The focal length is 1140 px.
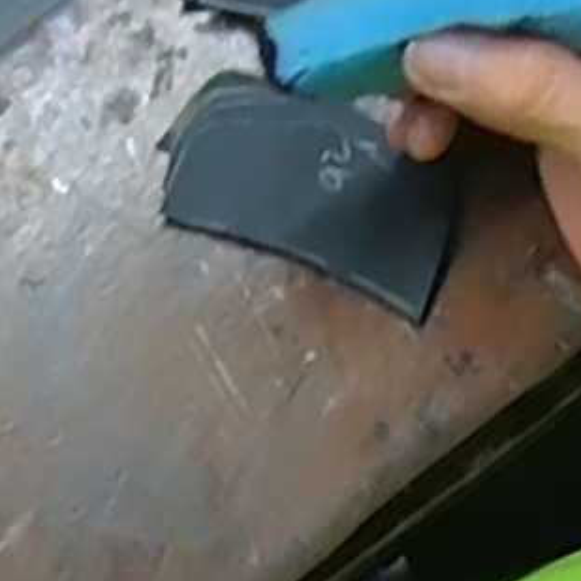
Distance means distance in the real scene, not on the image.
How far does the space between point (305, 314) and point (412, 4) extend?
0.325 ft

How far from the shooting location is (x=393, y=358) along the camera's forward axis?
0.319 m

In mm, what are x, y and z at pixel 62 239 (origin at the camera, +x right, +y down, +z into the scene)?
(-65, -15, 326)

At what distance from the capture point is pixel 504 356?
1.044ft

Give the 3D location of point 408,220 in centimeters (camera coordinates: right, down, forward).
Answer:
(3.3, -2.0, 32.4)

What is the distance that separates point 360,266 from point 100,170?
81mm

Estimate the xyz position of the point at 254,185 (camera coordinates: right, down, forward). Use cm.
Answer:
(-1.0, -3.0, 32.4)

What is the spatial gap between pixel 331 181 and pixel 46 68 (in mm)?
92

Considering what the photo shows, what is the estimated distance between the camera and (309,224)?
32.3 cm

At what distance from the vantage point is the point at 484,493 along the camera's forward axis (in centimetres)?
47.5

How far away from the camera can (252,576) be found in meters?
0.304

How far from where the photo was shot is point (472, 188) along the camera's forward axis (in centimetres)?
32.7

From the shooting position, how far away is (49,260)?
325 mm

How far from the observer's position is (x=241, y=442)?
313mm

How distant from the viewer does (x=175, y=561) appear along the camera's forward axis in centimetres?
30.6
